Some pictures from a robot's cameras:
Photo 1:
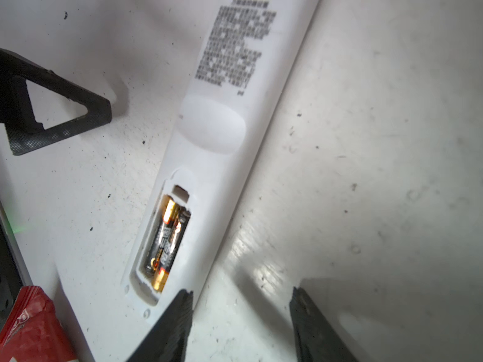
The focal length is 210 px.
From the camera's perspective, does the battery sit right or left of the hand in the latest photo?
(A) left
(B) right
A
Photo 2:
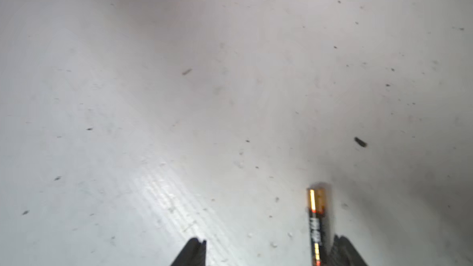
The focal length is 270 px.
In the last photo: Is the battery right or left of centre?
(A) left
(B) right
B
